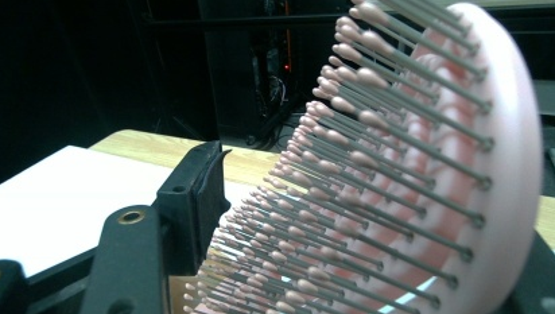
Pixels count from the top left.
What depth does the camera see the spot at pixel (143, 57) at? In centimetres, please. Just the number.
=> 127.3
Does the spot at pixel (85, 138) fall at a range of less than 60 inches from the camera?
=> yes
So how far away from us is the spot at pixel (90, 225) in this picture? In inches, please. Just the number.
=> 12.4
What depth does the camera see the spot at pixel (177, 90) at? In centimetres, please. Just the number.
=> 141.3
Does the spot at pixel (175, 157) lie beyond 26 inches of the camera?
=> no
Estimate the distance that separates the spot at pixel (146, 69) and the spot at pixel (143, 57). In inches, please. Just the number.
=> 2.1
